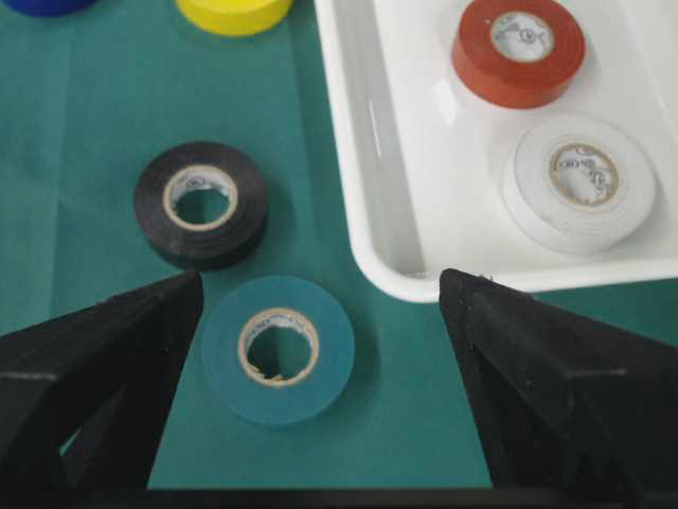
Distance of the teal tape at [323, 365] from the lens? Looks like 0.315 m.
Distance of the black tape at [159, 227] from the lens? Looks like 0.334 m.
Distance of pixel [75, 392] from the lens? Looks like 0.095 m.
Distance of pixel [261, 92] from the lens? Looks like 0.389 m.
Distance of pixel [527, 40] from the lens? Looks like 0.399 m.
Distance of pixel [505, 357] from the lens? Looks like 0.112 m.
